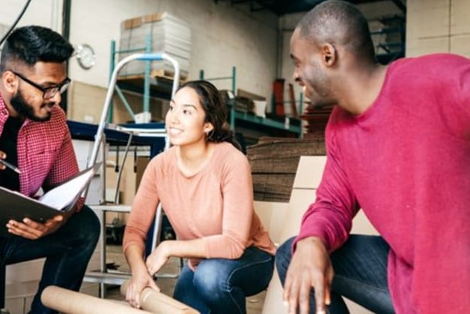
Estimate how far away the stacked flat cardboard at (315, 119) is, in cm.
459.4
